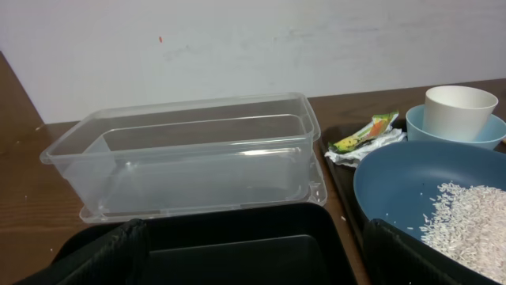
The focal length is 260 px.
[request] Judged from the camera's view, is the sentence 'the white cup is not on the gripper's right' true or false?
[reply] false
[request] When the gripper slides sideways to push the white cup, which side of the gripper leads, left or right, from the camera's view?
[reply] right
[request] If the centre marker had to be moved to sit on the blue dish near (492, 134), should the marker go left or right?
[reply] right
